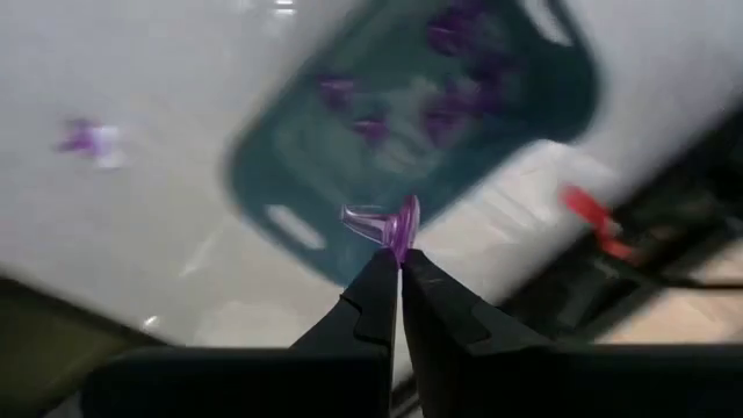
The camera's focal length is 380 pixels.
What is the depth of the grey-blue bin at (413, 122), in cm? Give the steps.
Real size ≈ 10.5 cm
Edges: (346, 22), (459, 196)
Apparent size = sqrt((459 - 346)^2 + (196 - 22)^2) = 207 px
Distance = focal length * real size / apparent size = 380 * 10.5 / 207 = 19.3 cm
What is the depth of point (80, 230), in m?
0.25
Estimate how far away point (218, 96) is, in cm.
20.8
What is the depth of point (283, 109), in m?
0.21
